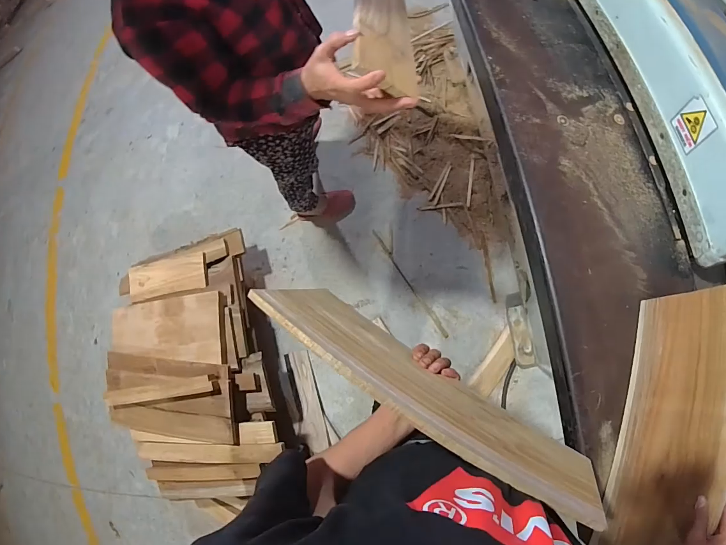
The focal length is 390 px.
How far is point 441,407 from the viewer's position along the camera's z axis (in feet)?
1.450

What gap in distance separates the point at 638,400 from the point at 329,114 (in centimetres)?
164.4

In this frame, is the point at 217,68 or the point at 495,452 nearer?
the point at 495,452

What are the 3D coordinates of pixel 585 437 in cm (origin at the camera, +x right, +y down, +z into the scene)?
(34.5, 27.2, 51.6)

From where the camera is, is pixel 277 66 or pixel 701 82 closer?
pixel 701 82

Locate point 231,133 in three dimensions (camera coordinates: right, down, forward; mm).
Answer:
(-315, -313, 836)

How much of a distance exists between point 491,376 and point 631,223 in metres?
0.877

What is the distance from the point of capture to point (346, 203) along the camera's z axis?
159.1 cm

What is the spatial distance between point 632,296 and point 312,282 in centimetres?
119.1

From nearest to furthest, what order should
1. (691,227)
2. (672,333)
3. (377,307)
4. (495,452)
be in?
1. (495,452)
2. (672,333)
3. (691,227)
4. (377,307)

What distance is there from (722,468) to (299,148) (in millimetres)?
1041

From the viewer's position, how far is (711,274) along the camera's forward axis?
549mm

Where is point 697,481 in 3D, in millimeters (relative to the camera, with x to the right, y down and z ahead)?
(417, 287, 317)

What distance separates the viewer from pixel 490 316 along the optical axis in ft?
4.733

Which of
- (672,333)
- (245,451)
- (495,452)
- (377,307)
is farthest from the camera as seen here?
(377,307)

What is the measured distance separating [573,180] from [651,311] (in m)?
0.273

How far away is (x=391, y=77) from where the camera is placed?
1.371 ft

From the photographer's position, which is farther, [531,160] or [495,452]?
[531,160]

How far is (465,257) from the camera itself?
1498mm

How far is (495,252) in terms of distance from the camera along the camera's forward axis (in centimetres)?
148.7

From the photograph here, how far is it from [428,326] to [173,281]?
0.949 m

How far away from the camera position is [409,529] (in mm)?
221

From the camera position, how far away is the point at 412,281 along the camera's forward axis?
1519mm
